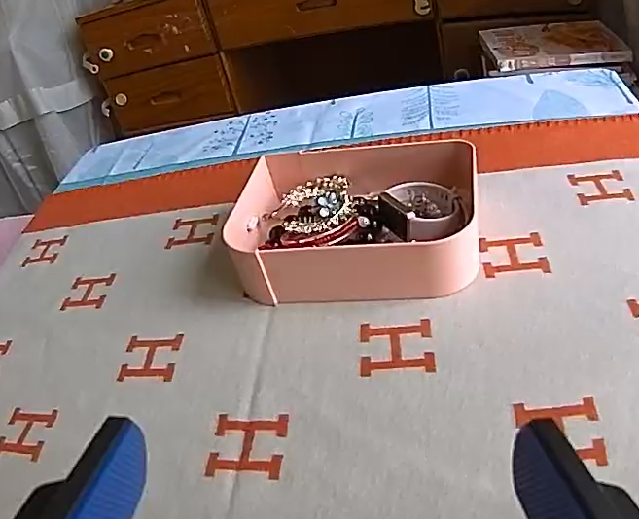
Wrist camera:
The surface at [271, 234] sits deeper in the scene than the surface at [123, 367], by 6 centimeters.
The depth of the surface at [147, 108] is 142 centimeters.
Ranking the surface at [612, 205] and the surface at [104, 65] by depth, the farther comes out as the surface at [104, 65].
In this image, the depth of the surface at [144, 83] is roughly 137 centimeters.
